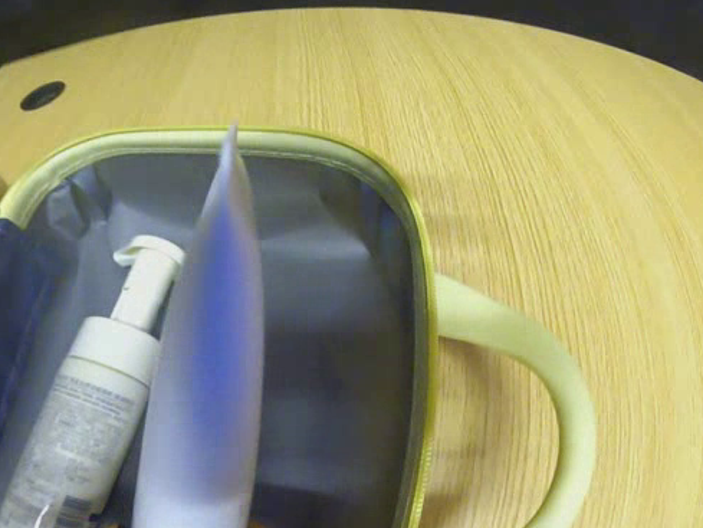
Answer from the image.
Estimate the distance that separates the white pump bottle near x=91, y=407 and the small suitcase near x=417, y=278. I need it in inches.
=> 6.1 inches.
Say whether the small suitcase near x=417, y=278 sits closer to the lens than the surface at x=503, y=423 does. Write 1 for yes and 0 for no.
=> 1
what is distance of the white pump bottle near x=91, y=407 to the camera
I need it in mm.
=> 172 millimeters.
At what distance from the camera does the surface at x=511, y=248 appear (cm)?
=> 27.3 centimeters.
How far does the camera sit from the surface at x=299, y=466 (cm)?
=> 18.9 centimeters.
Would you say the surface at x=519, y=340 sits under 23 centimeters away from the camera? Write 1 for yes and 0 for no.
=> 1
